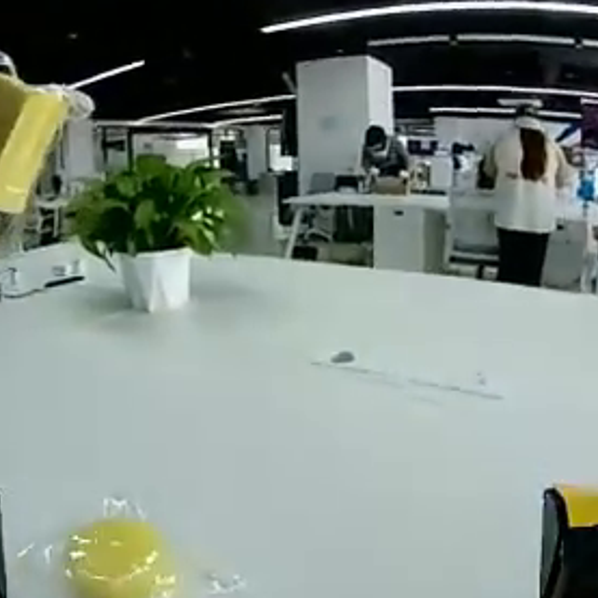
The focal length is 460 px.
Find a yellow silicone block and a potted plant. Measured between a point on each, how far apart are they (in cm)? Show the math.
Yellow silicone block: at (124, 575), depth ≈ 25.2 cm
Potted plant: at (156, 214), depth ≈ 80.3 cm
Offset in the image plane ≈ 35.7 cm
Depth offset = 80.3 - 25.2 = 55.1 cm
Total distance = √(offset in the image plane² + depth offset²) = √(35.7² + 55.1²) = 65.7 cm
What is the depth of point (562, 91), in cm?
492.9
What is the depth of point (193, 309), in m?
0.932
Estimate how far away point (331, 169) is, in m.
5.685
